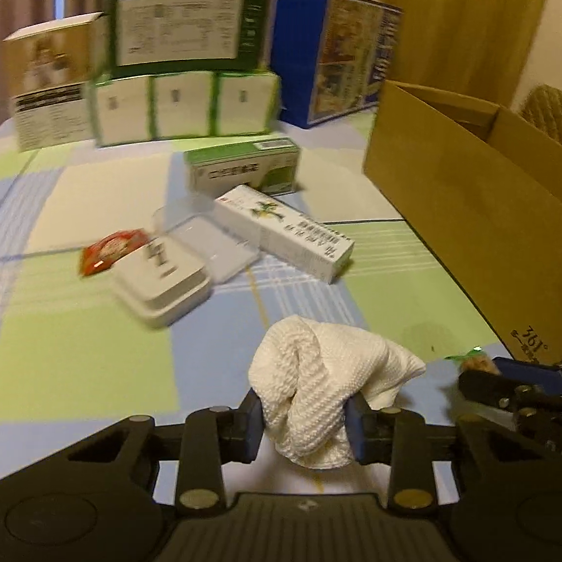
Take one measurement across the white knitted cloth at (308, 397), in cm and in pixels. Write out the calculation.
True size ≈ 6.2 cm
Edge pixels: (273, 443), (362, 329)
Apparent size = sqrt((362 - 273)^2 + (443 - 329)^2) = 145 px
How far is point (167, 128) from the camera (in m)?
0.436
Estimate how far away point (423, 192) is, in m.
0.353
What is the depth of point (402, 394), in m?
0.246
